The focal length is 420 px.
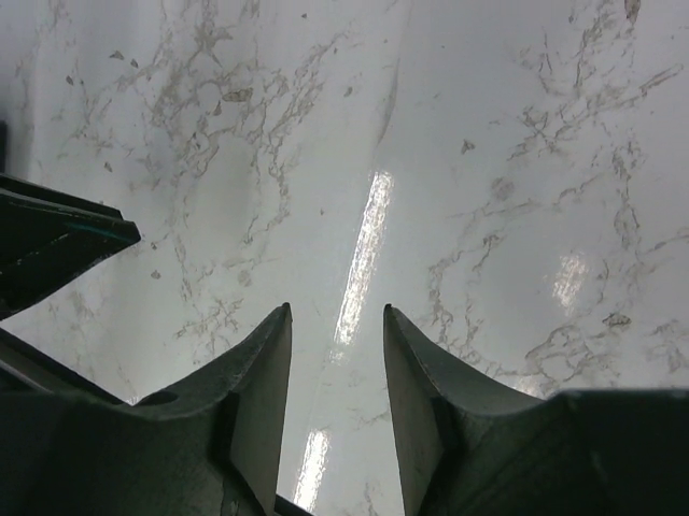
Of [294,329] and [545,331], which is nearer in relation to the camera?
[545,331]

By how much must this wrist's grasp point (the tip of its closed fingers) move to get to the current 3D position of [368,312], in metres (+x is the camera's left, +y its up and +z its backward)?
(-0.020, -0.016, -0.139)

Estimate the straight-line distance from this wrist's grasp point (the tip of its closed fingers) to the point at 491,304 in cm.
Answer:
14.1

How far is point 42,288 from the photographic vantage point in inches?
9.16

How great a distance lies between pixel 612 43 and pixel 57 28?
0.43m

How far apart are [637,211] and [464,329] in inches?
4.50

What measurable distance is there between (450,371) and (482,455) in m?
0.04

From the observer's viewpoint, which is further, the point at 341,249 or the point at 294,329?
the point at 294,329

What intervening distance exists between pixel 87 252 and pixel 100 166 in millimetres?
161

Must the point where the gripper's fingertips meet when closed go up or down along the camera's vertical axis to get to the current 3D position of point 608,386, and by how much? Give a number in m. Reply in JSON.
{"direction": "down", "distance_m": 0.052}

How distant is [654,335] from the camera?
0.735 feet

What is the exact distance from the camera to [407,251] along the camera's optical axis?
0.890ft

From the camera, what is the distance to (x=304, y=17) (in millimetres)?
275

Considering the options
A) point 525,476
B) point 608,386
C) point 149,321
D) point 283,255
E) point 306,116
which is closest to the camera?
point 525,476

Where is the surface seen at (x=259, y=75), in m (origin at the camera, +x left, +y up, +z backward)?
(0.058, 0.129, -0.295)

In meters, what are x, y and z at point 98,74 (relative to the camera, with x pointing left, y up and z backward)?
(0.208, 0.157, -0.355)

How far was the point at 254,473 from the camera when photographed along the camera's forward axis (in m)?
0.09

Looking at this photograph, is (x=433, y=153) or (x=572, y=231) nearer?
(x=572, y=231)

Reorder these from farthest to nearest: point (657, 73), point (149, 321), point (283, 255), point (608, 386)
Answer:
point (149, 321), point (283, 255), point (608, 386), point (657, 73)

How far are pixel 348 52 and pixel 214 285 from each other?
0.20m

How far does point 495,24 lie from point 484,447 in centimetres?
24.8

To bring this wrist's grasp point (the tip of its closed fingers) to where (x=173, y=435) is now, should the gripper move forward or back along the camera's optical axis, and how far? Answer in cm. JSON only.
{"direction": "back", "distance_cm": 10.2}

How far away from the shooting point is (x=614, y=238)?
0.23 metres

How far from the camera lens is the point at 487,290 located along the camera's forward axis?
0.26 metres

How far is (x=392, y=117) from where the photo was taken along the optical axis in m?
0.26

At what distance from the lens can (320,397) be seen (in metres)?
0.31

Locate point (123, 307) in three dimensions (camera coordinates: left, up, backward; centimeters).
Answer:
(20.2, -4.5, -38.6)
